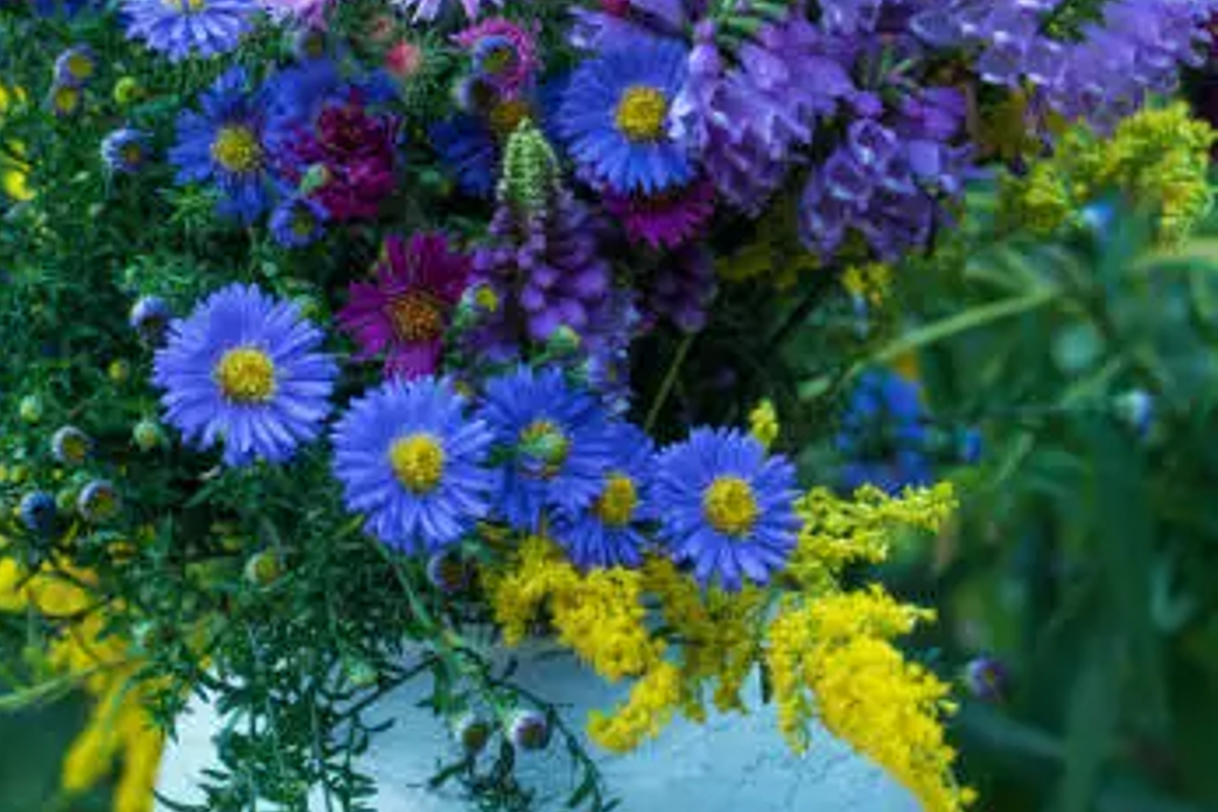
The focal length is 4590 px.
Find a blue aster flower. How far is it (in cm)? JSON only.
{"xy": [246, 376], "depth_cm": 102.1}
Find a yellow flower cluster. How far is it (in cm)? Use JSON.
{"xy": [764, 635], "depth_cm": 104.3}
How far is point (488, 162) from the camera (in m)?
1.068
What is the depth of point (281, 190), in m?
1.069
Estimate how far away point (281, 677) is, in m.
1.048
